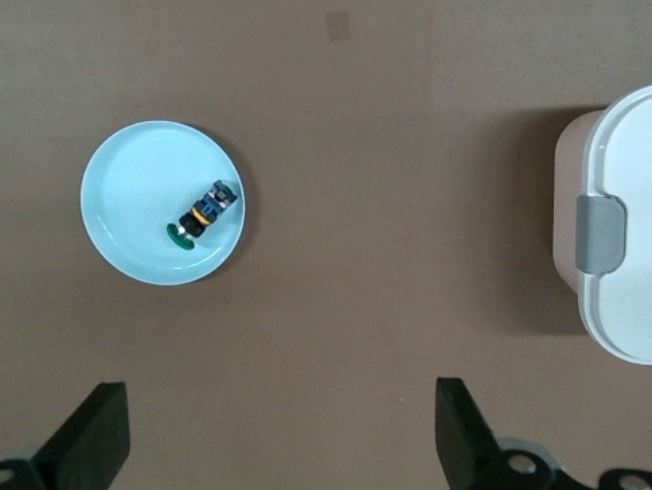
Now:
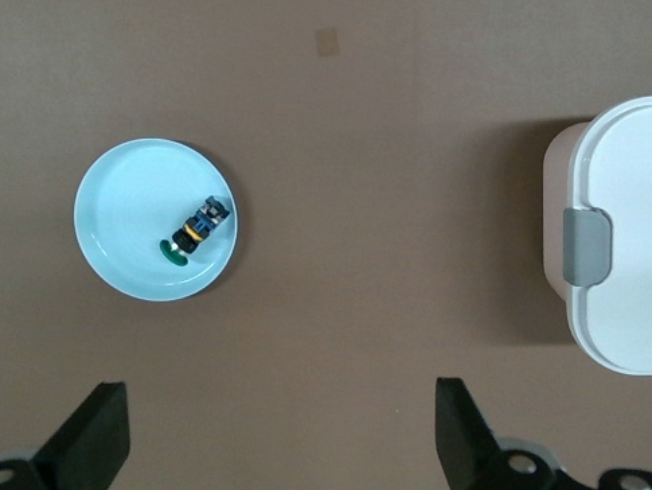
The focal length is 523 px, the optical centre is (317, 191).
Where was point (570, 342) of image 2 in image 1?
[580, 332]
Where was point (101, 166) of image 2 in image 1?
[108, 148]
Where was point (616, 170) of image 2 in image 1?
[632, 157]
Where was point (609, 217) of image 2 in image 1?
[624, 204]
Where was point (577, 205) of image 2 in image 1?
[591, 192]
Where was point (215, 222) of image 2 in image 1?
[223, 206]
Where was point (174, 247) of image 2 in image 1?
[181, 230]
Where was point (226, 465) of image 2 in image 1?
[230, 450]
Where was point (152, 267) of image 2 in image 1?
[159, 251]
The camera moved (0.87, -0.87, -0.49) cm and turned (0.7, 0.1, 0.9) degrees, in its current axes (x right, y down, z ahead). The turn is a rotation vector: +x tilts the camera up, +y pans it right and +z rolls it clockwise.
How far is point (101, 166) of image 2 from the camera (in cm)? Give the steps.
In image 1: (108, 148)
Lens distortion: small
With the camera's turn undone = (108, 148) rotated by (-0.7, -0.1, -0.9) degrees = (107, 158)
Shift in y = 158 - 166 = -8 px, too small to triangulate
Depth by eye ≈ 57.8 cm
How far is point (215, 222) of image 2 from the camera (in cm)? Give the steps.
In image 1: (223, 206)
Lens distortion: small
With the camera's turn undone = (223, 206) rotated by (-0.7, -0.1, -0.9) degrees = (222, 214)
Shift in y = 214 - 222 = -8 px, too small to triangulate
Depth by eye ≈ 56.0 cm
